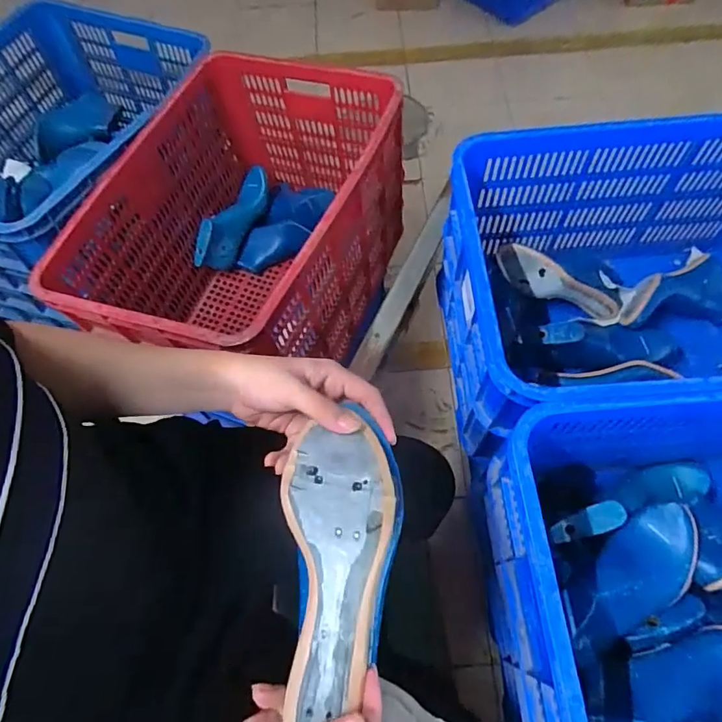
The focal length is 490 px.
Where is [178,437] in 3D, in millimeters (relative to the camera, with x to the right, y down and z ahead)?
(-234, 99, 628)

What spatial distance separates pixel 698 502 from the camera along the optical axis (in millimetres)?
699

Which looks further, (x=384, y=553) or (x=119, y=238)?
(x=119, y=238)

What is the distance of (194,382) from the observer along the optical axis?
45.4cm

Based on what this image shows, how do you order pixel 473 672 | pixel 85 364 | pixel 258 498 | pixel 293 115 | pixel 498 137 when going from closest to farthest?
1. pixel 85 364
2. pixel 258 498
3. pixel 498 137
4. pixel 293 115
5. pixel 473 672

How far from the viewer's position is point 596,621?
588mm

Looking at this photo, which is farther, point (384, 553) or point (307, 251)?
point (307, 251)

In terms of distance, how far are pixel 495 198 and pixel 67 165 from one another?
3.560 ft

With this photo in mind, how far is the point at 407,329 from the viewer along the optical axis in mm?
1607

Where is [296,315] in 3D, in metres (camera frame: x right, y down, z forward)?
(-0.106, -0.074, 0.799)

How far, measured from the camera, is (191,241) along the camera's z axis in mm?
1133

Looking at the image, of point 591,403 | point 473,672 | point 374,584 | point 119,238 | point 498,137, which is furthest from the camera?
point 473,672

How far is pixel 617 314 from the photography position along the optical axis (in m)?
0.892

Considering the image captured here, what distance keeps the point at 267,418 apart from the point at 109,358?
0.154 meters

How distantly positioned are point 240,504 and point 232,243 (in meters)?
0.765

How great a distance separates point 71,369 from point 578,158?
74.8cm

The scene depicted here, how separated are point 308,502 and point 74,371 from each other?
25.7 centimetres

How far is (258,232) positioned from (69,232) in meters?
0.447

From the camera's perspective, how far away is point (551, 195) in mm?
827

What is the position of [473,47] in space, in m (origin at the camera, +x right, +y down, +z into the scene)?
(0.565, -1.583, 2.461)

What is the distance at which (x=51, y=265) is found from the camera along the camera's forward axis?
82.3 cm

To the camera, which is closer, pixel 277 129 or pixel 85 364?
pixel 85 364

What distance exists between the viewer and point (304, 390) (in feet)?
1.381
